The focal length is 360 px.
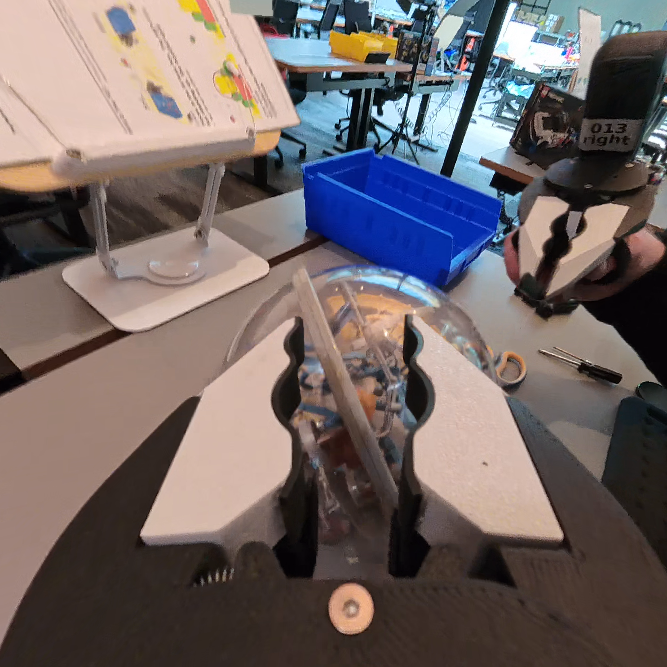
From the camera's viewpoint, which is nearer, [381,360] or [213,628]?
[213,628]

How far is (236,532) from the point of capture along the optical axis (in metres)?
0.062

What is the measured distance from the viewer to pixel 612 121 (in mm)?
276

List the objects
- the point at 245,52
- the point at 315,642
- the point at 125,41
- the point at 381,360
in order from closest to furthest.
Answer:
1. the point at 315,642
2. the point at 381,360
3. the point at 125,41
4. the point at 245,52

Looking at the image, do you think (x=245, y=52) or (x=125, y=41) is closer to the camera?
(x=125, y=41)

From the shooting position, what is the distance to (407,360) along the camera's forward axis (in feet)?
0.409

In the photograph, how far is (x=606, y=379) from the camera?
0.460m

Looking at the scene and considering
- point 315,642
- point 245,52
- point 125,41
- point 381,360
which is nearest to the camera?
point 315,642

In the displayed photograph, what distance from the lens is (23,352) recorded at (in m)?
0.392

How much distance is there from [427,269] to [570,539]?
52.3 centimetres

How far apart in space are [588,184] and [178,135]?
397 millimetres

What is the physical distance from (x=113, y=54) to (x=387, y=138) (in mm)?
3846

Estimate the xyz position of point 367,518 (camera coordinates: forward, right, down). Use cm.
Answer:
(17.5, 1.8, 9.4)

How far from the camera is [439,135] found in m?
4.209

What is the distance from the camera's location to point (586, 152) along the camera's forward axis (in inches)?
12.11

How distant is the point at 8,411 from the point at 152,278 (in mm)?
218

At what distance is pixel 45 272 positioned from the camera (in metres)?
0.490

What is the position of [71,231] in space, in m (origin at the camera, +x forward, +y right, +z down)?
(1.862, -1.249, -0.478)

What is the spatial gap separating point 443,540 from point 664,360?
1.412 feet

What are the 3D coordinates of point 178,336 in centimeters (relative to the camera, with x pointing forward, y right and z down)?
(43.5, -17.8, 0.7)

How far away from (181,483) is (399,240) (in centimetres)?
53.1

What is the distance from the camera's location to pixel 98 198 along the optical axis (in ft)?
1.282
